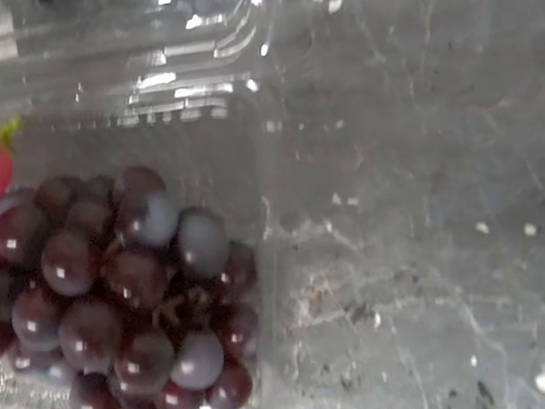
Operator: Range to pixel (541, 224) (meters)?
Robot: 0.217m
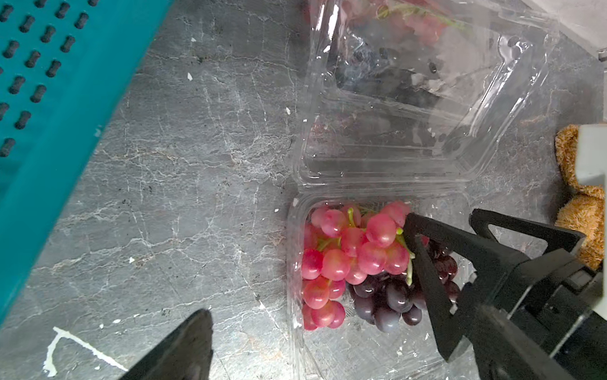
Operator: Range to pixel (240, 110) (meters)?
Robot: 0.224m
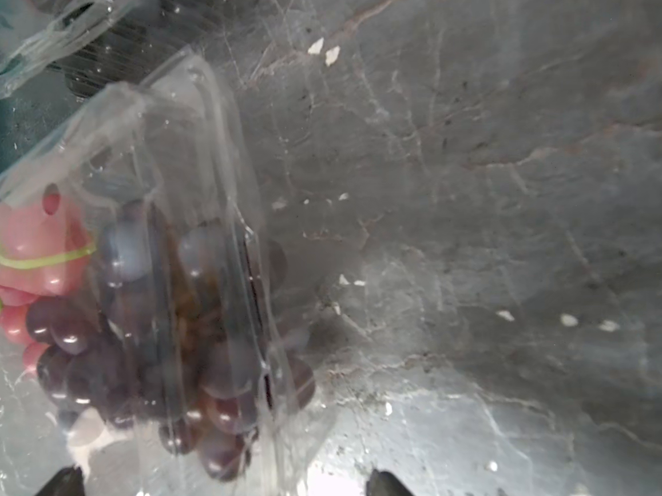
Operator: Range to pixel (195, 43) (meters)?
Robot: 0.168m
